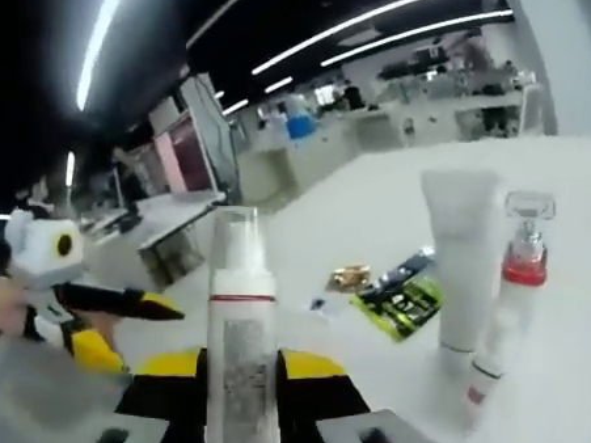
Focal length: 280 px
Relative to the camera, is the spot at pixel (311, 30) farther off than the spot at pixel (140, 235)? Reply YES or NO.

YES

Where along the depth axis is the spot at pixel (201, 3), counting from the camera? No need to be exact.

Maybe 2.4 m.

Give me the range from the camera to the spot at pixel (313, 24). No need to be exact.

3.7 m.

The spot at pixel (199, 168) is less than 0.36 m from camera, true? Reply YES or NO.

NO

